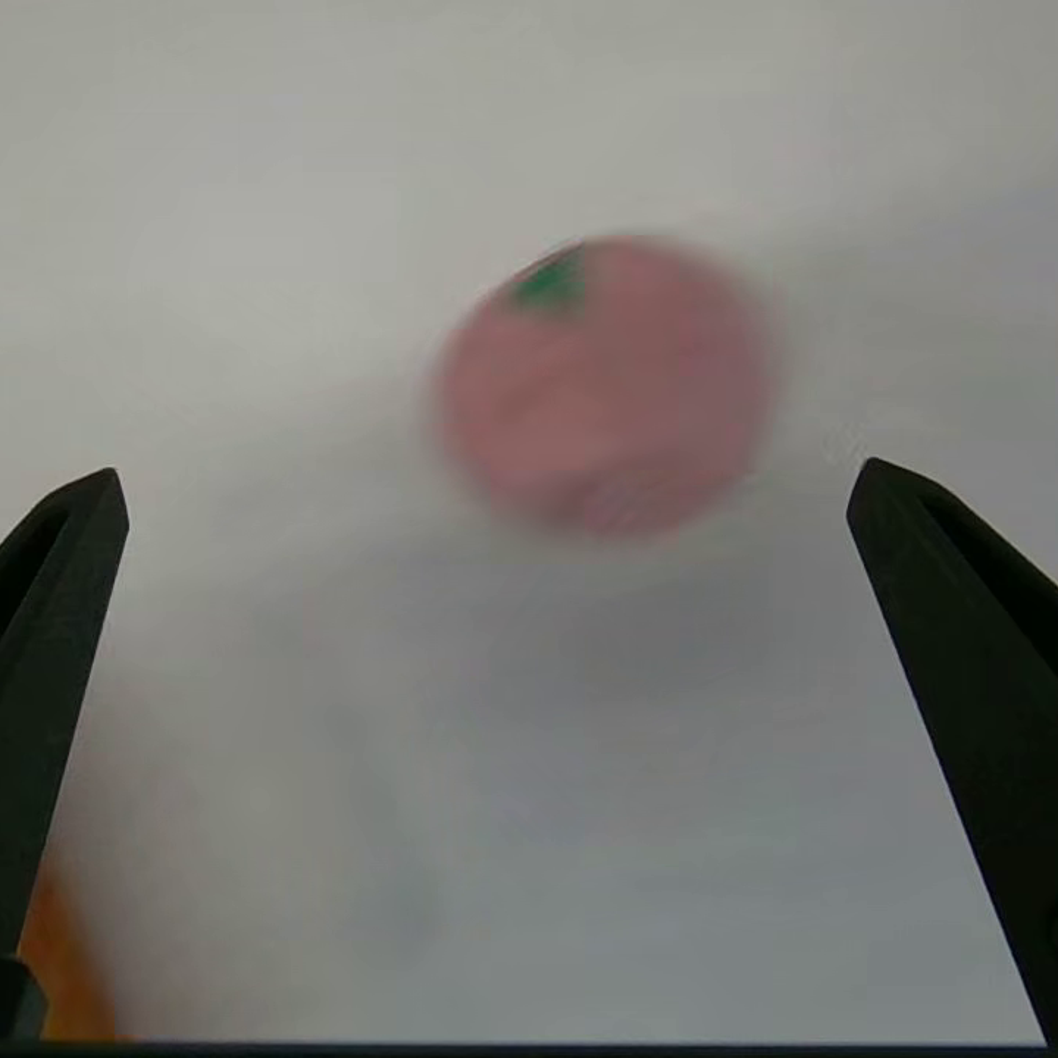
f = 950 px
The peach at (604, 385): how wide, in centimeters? 8.7 centimeters.
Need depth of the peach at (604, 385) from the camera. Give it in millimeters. 251 millimeters.
